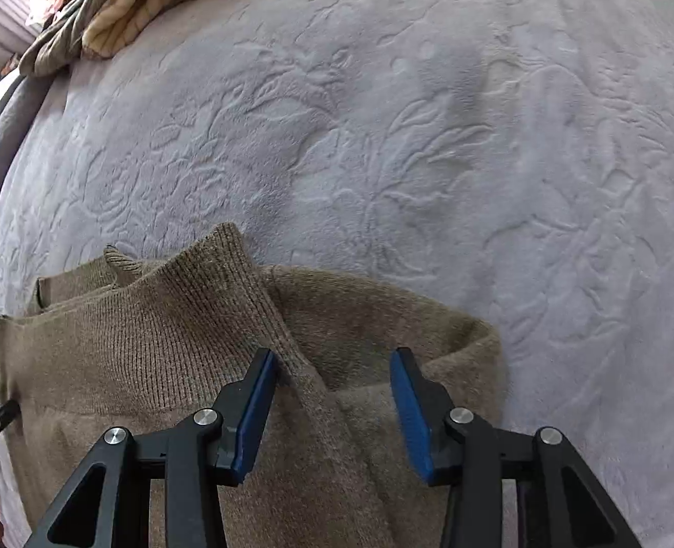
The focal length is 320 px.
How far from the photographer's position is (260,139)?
14.8cm

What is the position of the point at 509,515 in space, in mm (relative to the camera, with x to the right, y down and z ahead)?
(86, 118, 102)

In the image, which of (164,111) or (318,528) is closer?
(318,528)

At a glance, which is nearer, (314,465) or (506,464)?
(506,464)

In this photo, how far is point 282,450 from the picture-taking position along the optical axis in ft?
0.374

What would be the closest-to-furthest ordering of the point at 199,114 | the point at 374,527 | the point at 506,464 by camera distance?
the point at 506,464
the point at 374,527
the point at 199,114

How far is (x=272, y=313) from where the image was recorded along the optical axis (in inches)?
4.94

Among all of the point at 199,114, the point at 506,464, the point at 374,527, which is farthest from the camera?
the point at 199,114

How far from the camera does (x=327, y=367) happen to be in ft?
0.407

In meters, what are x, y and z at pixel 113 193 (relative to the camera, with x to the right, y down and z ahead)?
(-0.149, -0.054, 0.166)

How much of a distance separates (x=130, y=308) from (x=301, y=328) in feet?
0.323

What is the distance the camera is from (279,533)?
106 millimetres

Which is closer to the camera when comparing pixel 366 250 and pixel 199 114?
pixel 366 250

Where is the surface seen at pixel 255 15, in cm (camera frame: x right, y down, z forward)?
(-5.7, -18.5, 16.3)

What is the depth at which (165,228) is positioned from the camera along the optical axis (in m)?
0.154

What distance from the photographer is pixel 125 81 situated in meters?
0.177

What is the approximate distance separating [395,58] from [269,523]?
0.242 m

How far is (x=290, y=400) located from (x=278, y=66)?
0.173m

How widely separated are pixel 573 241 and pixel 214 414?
0.153 meters

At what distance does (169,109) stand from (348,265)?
0.154 metres

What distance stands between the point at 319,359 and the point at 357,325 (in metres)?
0.021

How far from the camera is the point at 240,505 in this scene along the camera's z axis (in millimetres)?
112

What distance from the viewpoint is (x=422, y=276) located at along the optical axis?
0.129 meters
